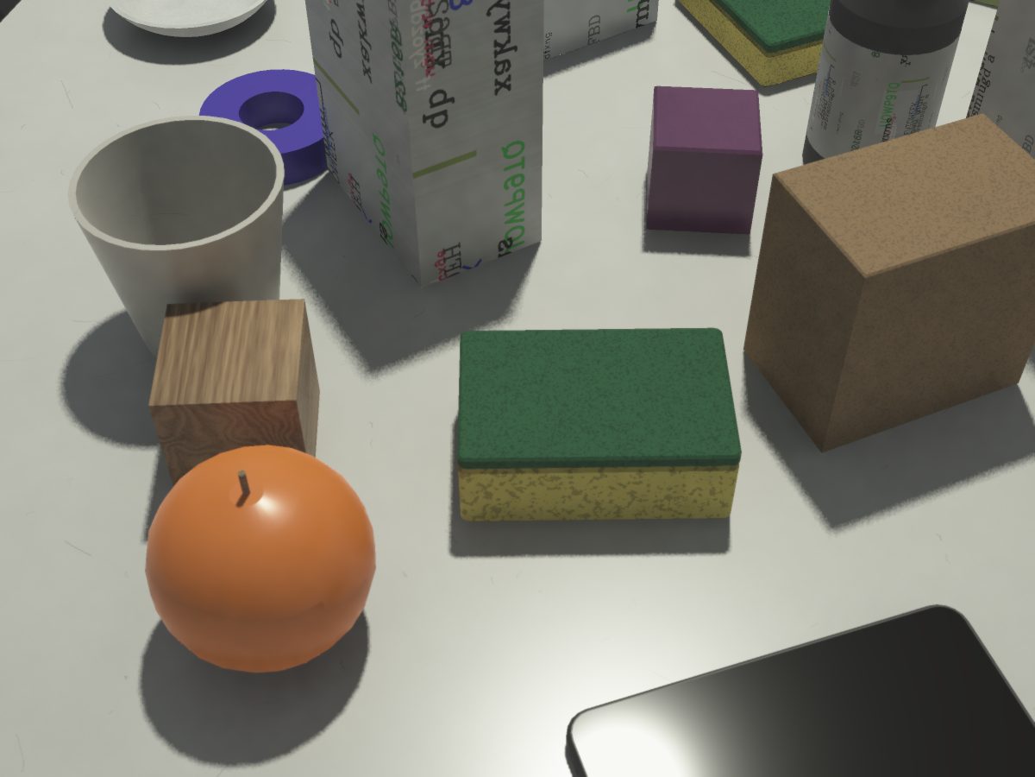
Please estimate how far point (258, 642) lies from the cup near (182, 205). Answer: around 229 millimeters
Compute the depth of the cube near (704, 160) in camera coordinates. Answer: around 599 millimeters
Can you tell how far the cup near (182, 205) is from the camera? Answer: around 583 millimeters
Quick one: depth of point (655, 650)? Answer: around 479 millimeters
Do you think the sponge near (596, 425) or point (258, 642) is closer to the camera? Answer: point (258, 642)
How distant is the cube near (704, 160) from point (806, 87)? Answer: around 141 millimeters
What depth would a depth sensor at the camera report for the box near (896, 280)? Answer: around 478 millimeters
